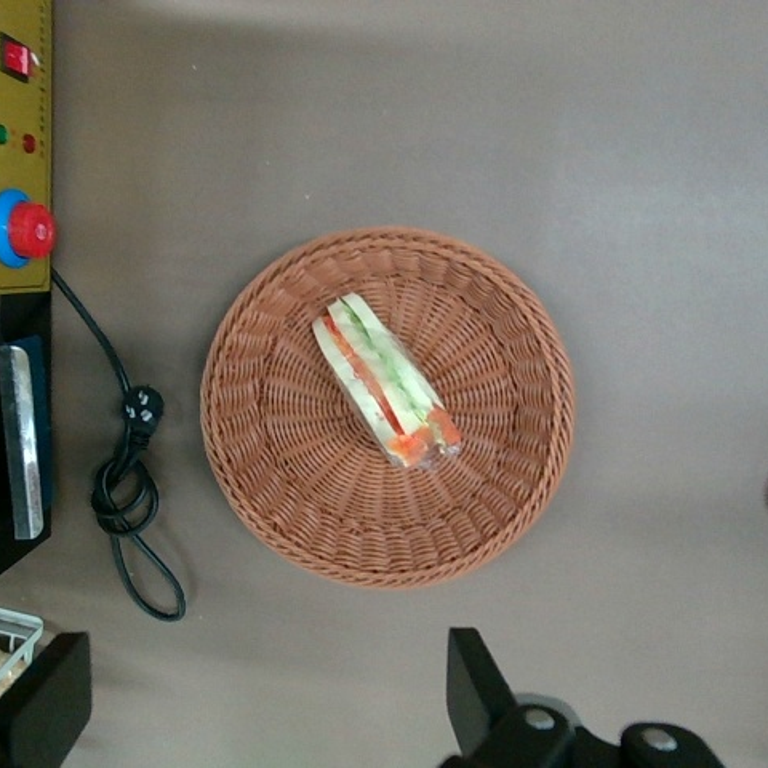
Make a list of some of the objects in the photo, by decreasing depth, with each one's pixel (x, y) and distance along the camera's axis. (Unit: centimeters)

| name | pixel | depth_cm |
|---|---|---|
| brown wicker basket | [285, 450] | 54.1 |
| black power cord | [143, 407] | 52.6 |
| wrapped sandwich | [408, 420] | 41.6 |

